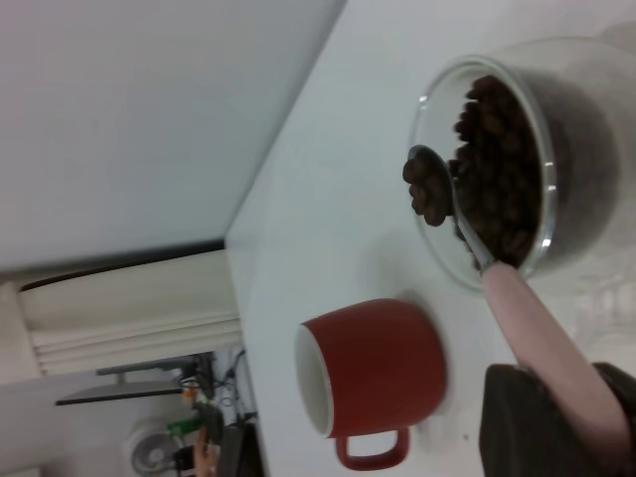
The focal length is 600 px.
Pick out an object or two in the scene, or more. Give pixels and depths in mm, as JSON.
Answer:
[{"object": "coffee cup", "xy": [383, 363], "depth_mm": 385}]

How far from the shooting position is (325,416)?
41.6 centimetres

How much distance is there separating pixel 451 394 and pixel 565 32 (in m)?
0.240

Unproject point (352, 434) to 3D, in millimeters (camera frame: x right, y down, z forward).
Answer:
(26, 126, 400)

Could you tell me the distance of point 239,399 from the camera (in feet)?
4.894

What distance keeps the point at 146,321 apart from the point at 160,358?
7.6cm

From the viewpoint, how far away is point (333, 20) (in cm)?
51.0

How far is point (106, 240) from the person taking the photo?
93.7 centimetres

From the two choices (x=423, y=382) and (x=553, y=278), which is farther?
(x=423, y=382)

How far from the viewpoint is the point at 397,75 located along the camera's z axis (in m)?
0.412

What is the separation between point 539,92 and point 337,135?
13.01 inches

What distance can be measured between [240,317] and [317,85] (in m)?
0.546

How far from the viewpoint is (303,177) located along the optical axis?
621 mm

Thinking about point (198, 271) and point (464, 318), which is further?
point (198, 271)

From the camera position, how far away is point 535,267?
0.217 m

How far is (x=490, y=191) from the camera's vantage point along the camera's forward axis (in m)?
0.234

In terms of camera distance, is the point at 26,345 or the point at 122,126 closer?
the point at 122,126

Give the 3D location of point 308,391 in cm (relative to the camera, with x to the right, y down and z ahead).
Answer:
(-0.3, 10.6, 43.7)
